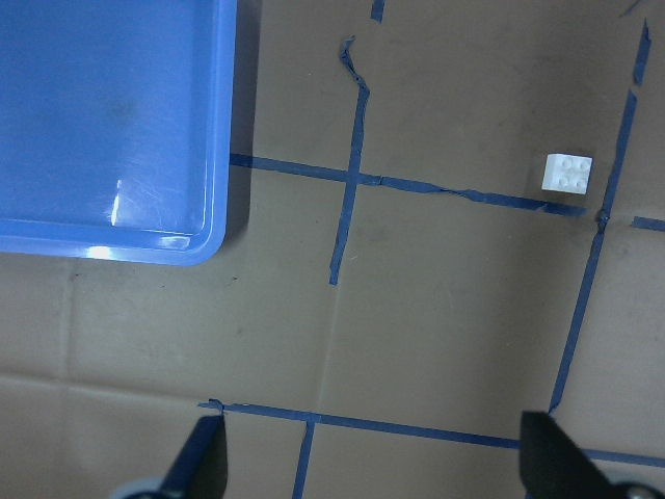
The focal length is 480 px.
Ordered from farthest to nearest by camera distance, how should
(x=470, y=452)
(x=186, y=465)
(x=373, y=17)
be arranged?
(x=470, y=452) > (x=373, y=17) > (x=186, y=465)

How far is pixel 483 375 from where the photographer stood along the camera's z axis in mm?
473

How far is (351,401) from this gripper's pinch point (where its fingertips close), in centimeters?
32.9

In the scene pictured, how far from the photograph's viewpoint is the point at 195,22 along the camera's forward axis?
0.413m

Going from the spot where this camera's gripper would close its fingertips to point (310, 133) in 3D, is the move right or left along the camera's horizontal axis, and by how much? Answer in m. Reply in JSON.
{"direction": "left", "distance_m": 0.034}

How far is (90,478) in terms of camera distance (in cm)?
48.8

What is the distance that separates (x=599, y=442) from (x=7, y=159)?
2.061 feet

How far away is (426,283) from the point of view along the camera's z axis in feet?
1.496

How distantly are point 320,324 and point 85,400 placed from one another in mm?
244

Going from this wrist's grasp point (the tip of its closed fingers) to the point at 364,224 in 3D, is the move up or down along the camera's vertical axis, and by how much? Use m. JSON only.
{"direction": "up", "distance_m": 0.081}

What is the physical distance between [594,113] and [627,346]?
0.226 metres

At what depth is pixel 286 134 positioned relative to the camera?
1.411ft

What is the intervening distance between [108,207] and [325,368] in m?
0.252

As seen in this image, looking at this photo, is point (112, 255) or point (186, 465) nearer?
point (186, 465)

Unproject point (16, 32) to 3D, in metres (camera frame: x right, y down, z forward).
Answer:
(-0.274, -0.186, 0.412)

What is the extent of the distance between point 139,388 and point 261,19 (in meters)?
0.361

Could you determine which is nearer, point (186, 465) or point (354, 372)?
point (186, 465)

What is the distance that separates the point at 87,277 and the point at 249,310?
154mm

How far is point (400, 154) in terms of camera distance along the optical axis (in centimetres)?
43.4

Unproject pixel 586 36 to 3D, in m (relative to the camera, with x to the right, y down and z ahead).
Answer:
(0.219, -0.185, 0.419)

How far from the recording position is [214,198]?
41.2cm

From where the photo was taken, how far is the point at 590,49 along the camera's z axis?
421 mm

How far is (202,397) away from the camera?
474 mm

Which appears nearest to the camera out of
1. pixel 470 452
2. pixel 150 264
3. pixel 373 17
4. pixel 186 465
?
pixel 186 465

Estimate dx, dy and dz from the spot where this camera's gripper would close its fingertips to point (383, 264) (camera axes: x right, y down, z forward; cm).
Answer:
(3.4, -4.4, 29.2)

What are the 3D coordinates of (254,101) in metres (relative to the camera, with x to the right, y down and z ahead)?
(-0.071, -0.130, 0.425)

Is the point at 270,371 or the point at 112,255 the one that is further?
the point at 270,371
